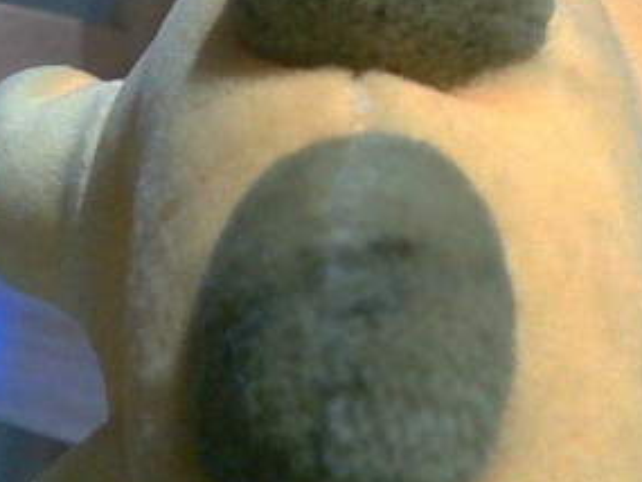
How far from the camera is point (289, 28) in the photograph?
64 mm

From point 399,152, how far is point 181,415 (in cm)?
2.2

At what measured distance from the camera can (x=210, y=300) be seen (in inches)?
2.26

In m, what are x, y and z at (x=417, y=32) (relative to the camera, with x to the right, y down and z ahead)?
(0.007, -0.015, 0.062)

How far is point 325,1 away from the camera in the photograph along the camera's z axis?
0.203 ft

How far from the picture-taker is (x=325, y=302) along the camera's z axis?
0.170 feet

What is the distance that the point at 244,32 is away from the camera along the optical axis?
0.067 metres

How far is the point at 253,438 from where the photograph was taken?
0.052 meters

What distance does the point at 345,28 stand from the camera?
0.062 meters

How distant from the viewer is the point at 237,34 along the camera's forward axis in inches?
2.71

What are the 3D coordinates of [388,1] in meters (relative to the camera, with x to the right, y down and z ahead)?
(0.005, -0.017, 0.061)

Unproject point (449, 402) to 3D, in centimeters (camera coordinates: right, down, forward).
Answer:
(0.7, 0.9, 5.3)

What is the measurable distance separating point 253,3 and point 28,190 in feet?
0.268

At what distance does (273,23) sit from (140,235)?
0.020 meters

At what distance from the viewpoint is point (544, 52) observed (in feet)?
0.230
